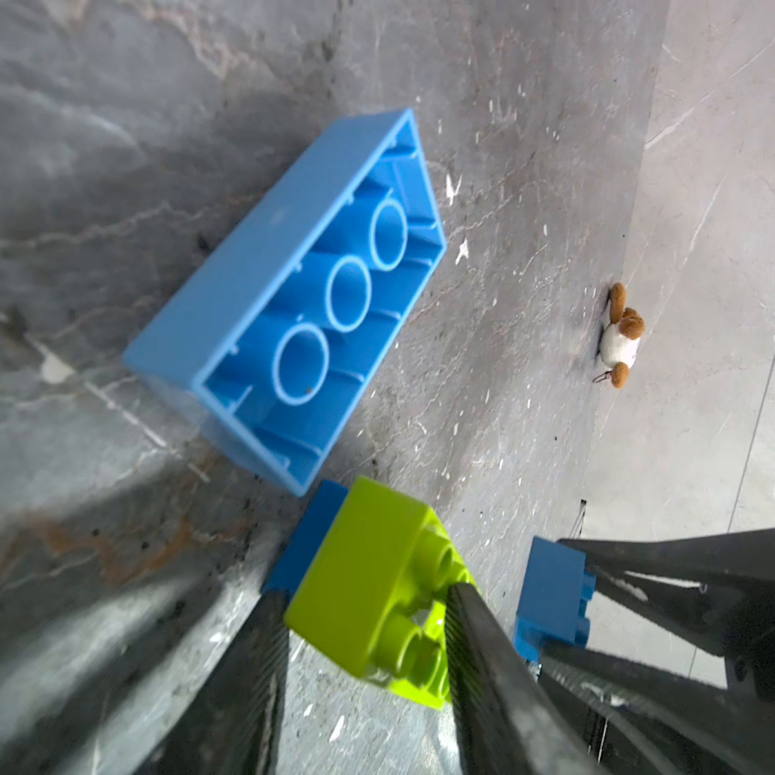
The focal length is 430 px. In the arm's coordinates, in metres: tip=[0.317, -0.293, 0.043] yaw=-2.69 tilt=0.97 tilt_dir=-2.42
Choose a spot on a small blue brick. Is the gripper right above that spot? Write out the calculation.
Small blue brick: at (294, 563)
Going straight down, the gripper lands at: (367, 615)
Gap right in the image ≈ 0.000 m
Gap up in the image ≈ 0.002 m
Image right, in the arm's axes = (cos(yaw), sin(yaw)) = (cos(-2.69), sin(-2.69)) = (-0.900, -0.436)
Image up, in the arm's axes = (-sin(yaw), cos(yaw)) = (0.436, -0.900)
Move = gap right × image right + gap up × image up = 0.000 × (-0.900, -0.436) + 0.002 × (0.436, -0.900) = (0.001, -0.002) m
Goal = tip + move = (0.317, -0.293) + (0.001, -0.002) = (0.318, -0.295) m
Length of the move = √(0.001² + (-0.002)²) = 0.002 m
Lined up (within 0.02 m)? 0.002 < 0.02, so yes
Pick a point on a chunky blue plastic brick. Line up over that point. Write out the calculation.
Chunky blue plastic brick: at (324, 310)
Going straight down, the gripper lands at: (367, 615)
Gap right in the image ≈ -0.009 m
Gap up in the image ≈ 0.063 m
Image right, in the arm's axes = (cos(yaw), sin(yaw)) = (cos(-2.69), sin(-2.69)) = (-0.900, -0.436)
Image up, in the arm's axes = (-sin(yaw), cos(yaw)) = (0.436, -0.900)
Move = gap right × image right + gap up × image up = -0.009 × (-0.900, -0.436) + 0.063 × (0.436, -0.900) = (0.036, -0.053) m
Goal = tip + move = (0.317, -0.293) + (0.036, -0.053) = (0.353, -0.346) m
Length of the move = √(0.036² + (-0.053)²) = 0.064 m
Lined up before moving (within 0.02 m)? 0.064 ≥ 0.02, so no
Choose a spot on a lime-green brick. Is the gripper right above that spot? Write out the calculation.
Lime-green brick: at (384, 569)
Going straight down, the gripper lands at: (367, 615)
Gap right in the image ≈ 0.002 m
Gap up in the image ≈ 0.011 m
Image right, in the arm's axes = (cos(yaw), sin(yaw)) = (cos(-2.69), sin(-2.69)) = (-0.900, -0.436)
Image up, in the arm's axes = (-sin(yaw), cos(yaw)) = (0.436, -0.900)
Move = gap right × image right + gap up × image up = 0.002 × (-0.900, -0.436) + 0.011 × (0.436, -0.900) = (0.003, -0.011) m
Goal = tip + move = (0.317, -0.293) + (0.003, -0.011) = (0.320, -0.304) m
Length of the move = √(0.003² + (-0.011)²) = 0.011 m
Lined up (within 0.02 m)? 0.011 < 0.02, so yes
